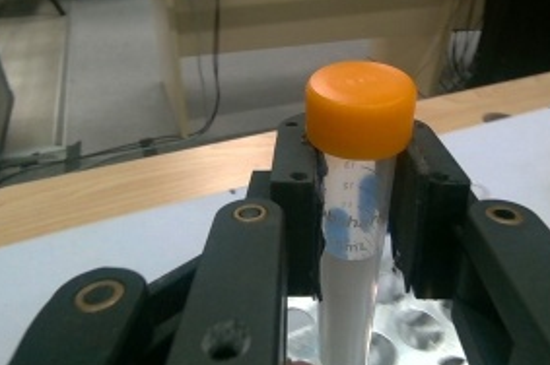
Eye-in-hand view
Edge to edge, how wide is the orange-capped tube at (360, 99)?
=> I'd estimate 0.9 in.
